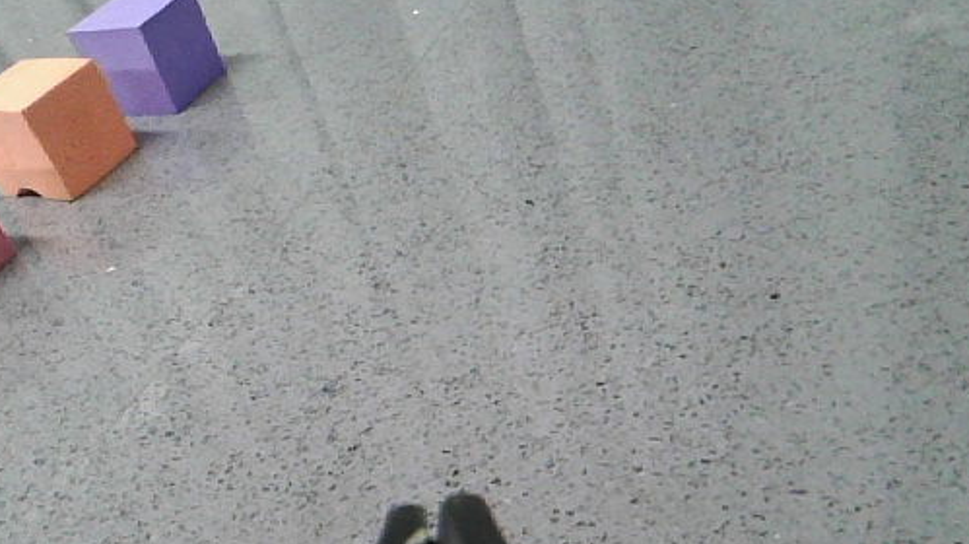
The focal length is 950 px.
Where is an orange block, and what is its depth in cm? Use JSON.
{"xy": [47, 131], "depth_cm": 52.0}
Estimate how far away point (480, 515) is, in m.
0.110
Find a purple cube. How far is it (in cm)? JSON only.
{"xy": [148, 37], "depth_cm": 57.5}
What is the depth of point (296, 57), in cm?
62.6
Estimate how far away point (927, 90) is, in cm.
42.5
